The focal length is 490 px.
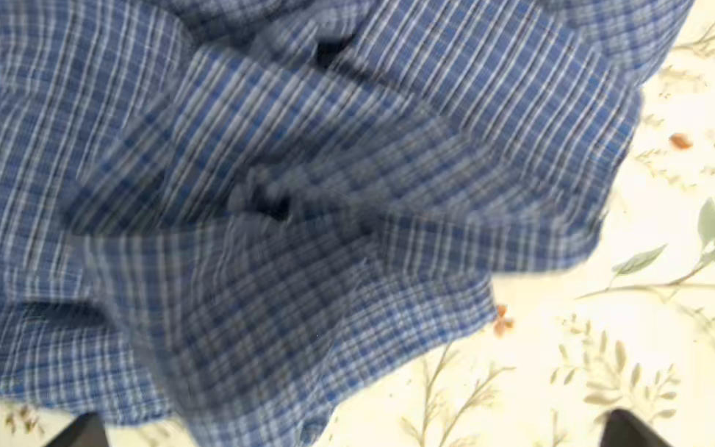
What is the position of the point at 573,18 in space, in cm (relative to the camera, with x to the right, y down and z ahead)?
(8.1, -7.2, 17.8)

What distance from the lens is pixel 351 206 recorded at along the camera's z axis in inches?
5.96

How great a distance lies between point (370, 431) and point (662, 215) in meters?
0.155

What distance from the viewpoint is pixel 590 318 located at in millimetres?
218

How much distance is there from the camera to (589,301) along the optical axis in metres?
0.219

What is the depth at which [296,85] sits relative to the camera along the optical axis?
0.147 m

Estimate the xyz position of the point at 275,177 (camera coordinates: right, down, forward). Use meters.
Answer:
(-0.025, -0.014, 0.150)

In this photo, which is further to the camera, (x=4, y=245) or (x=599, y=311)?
(x=599, y=311)

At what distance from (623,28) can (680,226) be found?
94 mm

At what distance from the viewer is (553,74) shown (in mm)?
177

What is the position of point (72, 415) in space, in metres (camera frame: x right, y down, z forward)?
(-0.120, 0.074, 0.217)

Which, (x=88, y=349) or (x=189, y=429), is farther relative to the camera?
(x=88, y=349)

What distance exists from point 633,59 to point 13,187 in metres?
0.228

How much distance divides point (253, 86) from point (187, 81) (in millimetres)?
22

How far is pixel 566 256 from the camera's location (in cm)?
15.7

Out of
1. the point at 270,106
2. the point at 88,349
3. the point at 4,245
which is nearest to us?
the point at 270,106

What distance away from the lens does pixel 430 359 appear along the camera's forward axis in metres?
0.216

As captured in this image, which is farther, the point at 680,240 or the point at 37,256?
the point at 680,240

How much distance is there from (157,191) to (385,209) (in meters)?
0.071

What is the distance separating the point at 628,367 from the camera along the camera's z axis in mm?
214

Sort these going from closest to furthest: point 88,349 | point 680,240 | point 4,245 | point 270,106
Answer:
1. point 270,106
2. point 4,245
3. point 88,349
4. point 680,240

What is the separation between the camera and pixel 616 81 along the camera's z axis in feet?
0.596
